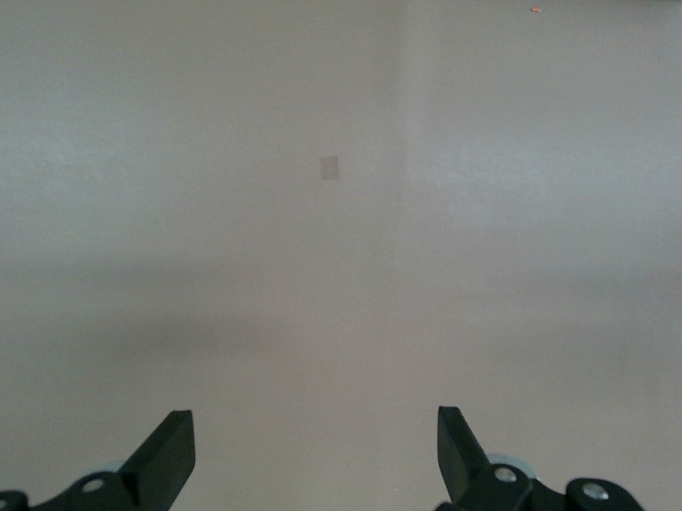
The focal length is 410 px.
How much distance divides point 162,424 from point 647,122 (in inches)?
27.04

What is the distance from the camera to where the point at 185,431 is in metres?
0.144

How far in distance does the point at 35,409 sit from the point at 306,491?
38.9 cm

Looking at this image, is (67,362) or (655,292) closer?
(67,362)

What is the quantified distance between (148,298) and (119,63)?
29.8 centimetres

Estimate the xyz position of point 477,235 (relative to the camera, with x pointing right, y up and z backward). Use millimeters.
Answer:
(184, 34, -568)

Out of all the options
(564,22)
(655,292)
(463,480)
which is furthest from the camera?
(655,292)

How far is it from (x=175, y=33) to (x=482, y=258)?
1.615 feet

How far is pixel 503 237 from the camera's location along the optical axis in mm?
571

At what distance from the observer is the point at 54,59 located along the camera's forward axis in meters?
0.501

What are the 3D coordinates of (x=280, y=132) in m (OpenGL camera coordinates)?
(-0.082, 0.165, -0.531)

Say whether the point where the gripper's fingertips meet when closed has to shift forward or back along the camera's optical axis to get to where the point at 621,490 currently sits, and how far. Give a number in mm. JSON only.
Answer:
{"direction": "back", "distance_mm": 69}

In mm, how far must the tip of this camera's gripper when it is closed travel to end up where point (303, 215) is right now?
404

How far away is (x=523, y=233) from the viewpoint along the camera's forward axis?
57.2 centimetres

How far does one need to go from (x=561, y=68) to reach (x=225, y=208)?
1.585 feet

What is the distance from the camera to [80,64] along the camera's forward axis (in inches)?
19.84

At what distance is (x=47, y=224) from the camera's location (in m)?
0.525

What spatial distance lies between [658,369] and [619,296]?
0.440ft

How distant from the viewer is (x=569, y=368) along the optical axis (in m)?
0.604

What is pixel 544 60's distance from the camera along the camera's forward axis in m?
0.544

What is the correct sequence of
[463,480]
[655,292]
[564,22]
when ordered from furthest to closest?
[655,292]
[564,22]
[463,480]

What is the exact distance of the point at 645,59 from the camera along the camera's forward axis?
554mm

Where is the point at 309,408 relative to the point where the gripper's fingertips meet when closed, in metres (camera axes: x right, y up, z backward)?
(-0.039, -0.147, -0.417)

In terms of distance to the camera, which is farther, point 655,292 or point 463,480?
point 655,292

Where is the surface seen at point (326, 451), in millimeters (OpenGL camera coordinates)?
(-25, -276, -592)

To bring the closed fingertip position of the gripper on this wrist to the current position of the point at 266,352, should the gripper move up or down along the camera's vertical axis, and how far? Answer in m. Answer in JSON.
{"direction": "down", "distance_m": 0.065}

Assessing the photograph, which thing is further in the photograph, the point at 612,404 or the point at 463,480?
the point at 612,404
